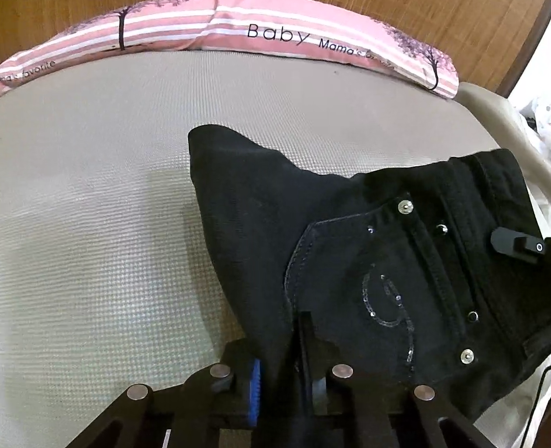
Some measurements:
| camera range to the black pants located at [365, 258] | 14cm |
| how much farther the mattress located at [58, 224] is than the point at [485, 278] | 3cm |
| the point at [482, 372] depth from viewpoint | 12cm |
